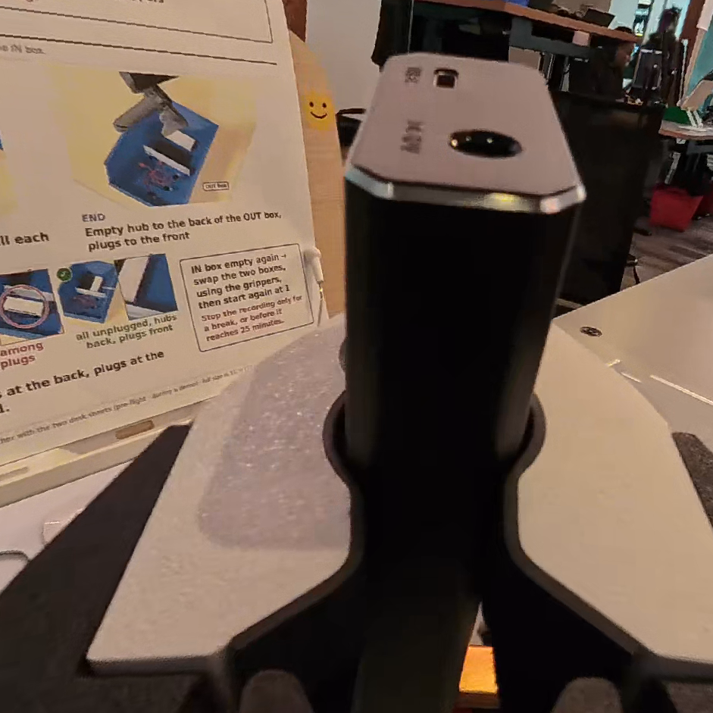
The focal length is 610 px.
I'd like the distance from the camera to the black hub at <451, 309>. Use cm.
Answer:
roughly 6.5 centimeters
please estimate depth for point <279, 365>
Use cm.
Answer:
roughly 11.0 centimeters
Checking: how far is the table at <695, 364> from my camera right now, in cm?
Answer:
roughly 87.8 centimeters
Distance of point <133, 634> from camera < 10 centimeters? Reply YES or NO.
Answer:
YES
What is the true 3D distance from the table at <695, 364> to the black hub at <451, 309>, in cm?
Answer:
roughly 96.2 centimeters
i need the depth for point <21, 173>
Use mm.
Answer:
roughly 304 millimeters
